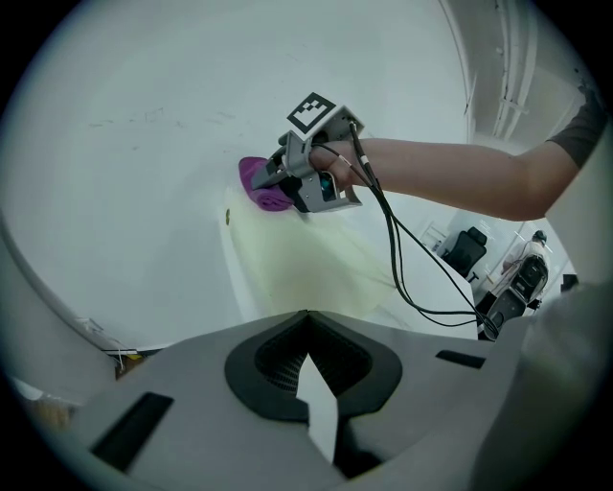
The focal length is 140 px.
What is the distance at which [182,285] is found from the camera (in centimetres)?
29.0

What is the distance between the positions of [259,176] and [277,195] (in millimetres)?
44

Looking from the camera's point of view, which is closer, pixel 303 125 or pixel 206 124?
pixel 303 125

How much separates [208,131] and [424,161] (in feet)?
1.14

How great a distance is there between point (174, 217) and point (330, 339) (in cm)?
36.8

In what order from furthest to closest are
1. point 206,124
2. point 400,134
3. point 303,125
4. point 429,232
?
point 429,232 → point 400,134 → point 206,124 → point 303,125

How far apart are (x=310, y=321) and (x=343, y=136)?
0.765ft

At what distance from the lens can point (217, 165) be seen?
0.25 m

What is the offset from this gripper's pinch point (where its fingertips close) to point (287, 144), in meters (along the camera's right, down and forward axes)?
(-0.033, -0.180, 0.051)

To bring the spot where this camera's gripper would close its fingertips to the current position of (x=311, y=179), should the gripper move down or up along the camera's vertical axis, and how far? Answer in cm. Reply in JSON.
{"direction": "up", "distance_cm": 13.8}

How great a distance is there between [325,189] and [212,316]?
37.3cm

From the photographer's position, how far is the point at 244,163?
0.845ft

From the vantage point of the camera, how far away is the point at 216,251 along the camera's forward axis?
0.33m

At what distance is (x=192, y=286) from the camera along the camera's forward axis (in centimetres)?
29.7

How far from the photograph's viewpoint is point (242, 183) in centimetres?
25.9

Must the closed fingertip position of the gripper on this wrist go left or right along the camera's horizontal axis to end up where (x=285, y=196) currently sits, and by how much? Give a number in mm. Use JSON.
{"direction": "left", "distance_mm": 46}

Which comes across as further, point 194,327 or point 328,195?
point 194,327

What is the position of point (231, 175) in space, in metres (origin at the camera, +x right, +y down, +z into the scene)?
(-0.164, -0.147, 0.274)

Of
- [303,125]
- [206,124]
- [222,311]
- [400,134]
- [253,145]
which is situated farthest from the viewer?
[400,134]

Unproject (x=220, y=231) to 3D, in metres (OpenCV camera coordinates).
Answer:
(-0.213, -0.031, 0.324)

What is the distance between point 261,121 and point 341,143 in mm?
198

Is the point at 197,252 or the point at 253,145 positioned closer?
the point at 253,145

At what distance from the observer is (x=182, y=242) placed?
0.925 ft

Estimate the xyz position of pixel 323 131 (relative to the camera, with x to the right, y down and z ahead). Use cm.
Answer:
(2.1, -14.9, 16.2)

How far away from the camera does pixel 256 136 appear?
9.87 inches

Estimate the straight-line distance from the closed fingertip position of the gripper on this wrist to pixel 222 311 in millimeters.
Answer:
305

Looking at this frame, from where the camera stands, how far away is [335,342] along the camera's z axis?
7.4cm
